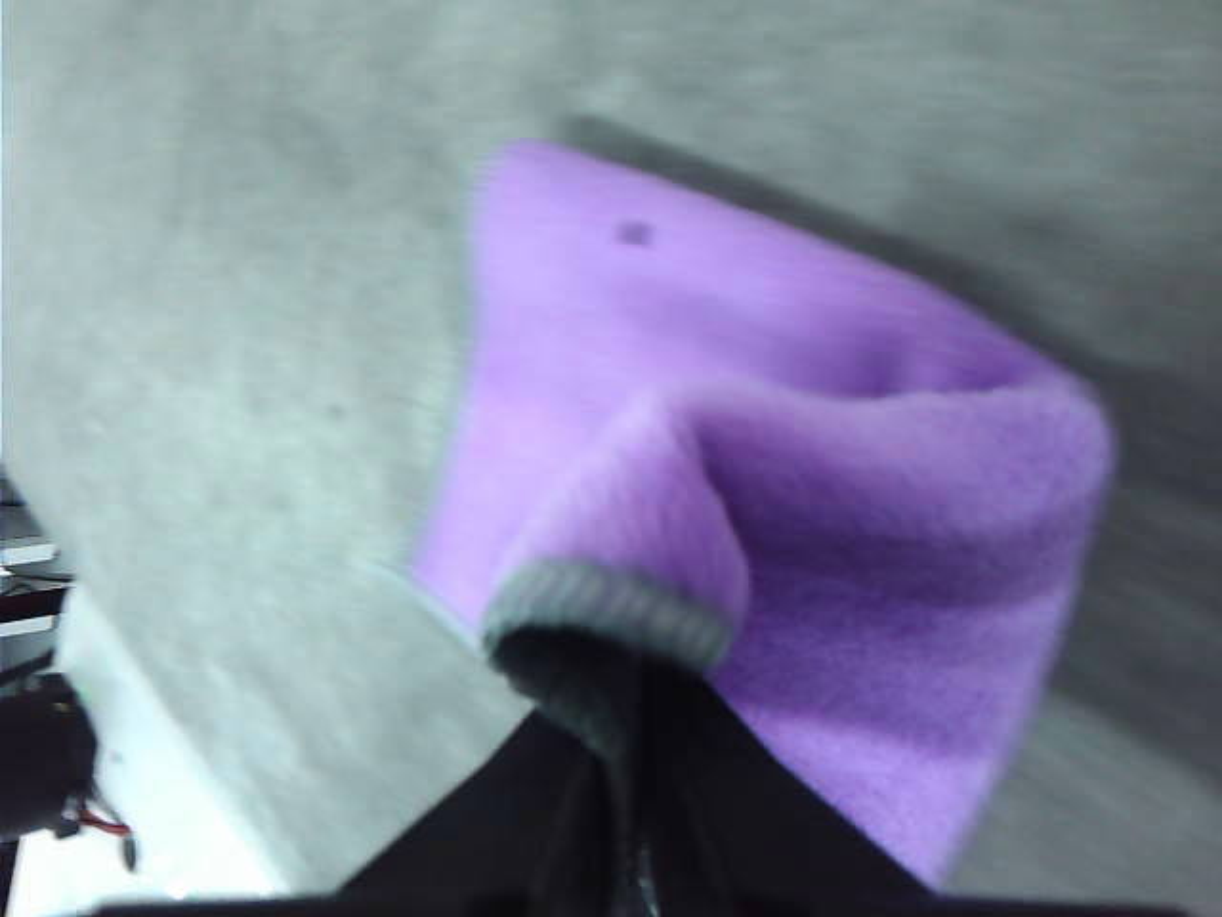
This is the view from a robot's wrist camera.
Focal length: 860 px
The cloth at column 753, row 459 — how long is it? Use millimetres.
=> I'd say 131 mm.
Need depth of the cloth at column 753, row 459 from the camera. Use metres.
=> Depth: 0.128 m.
